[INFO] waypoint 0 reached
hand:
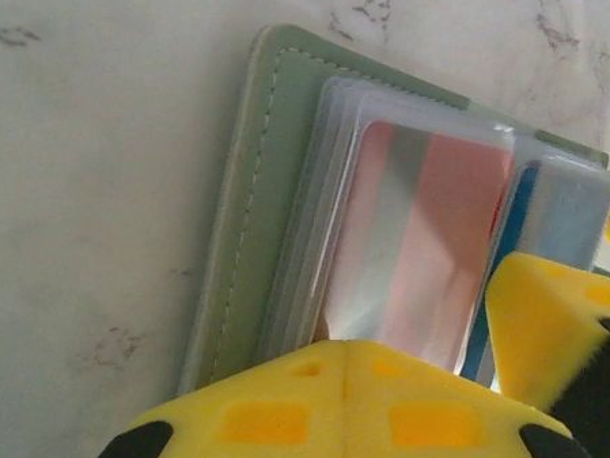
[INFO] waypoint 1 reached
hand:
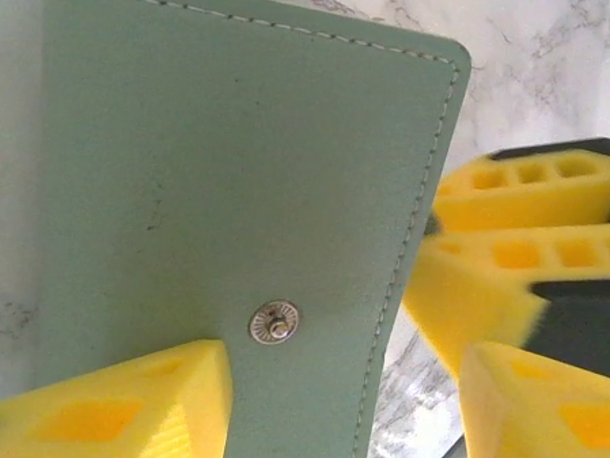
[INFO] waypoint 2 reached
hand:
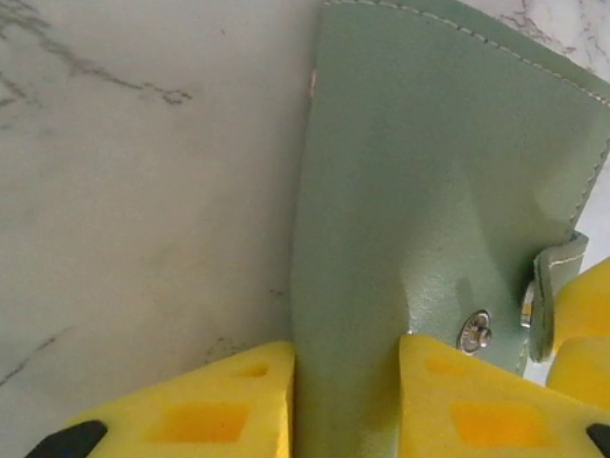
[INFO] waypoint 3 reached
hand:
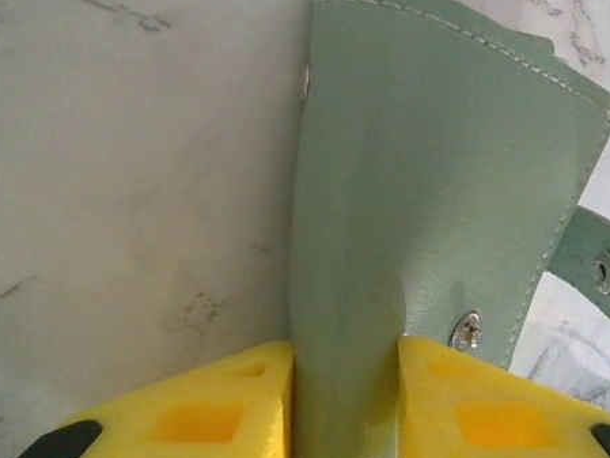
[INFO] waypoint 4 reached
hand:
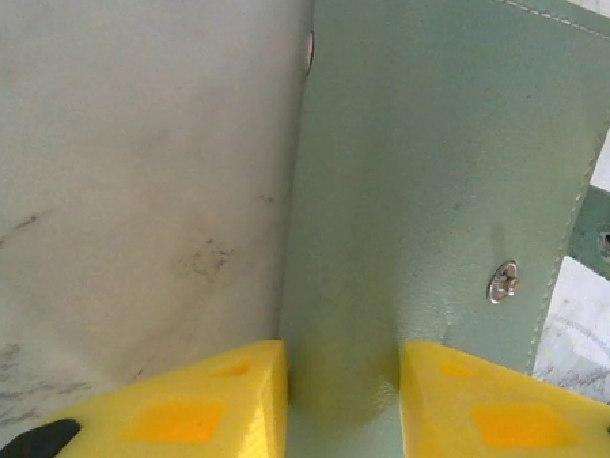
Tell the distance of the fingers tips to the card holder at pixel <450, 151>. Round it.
Distance from the claw tips to the card holder at pixel <450, 151> is estimated at 4 centimeters.
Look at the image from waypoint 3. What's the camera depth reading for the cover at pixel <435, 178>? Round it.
The cover at pixel <435, 178> appears at a camera distance of 8 centimeters.
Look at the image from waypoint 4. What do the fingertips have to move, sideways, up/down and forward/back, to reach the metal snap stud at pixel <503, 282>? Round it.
Using the gripper's own axes, the move from the fingertips to the metal snap stud at pixel <503, 282> is 3 centimeters right, 0 centimeters up and 2 centimeters forward.
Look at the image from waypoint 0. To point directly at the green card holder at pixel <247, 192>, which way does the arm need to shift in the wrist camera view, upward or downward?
For the fingers to point right at the green card holder at pixel <247, 192>, the wrist-cam view says move up.
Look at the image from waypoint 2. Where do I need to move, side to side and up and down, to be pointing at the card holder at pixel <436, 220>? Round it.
Lining up the fingers on the card holder at pixel <436, 220> means moving them 1 centimeter right and 3 centimeters up.
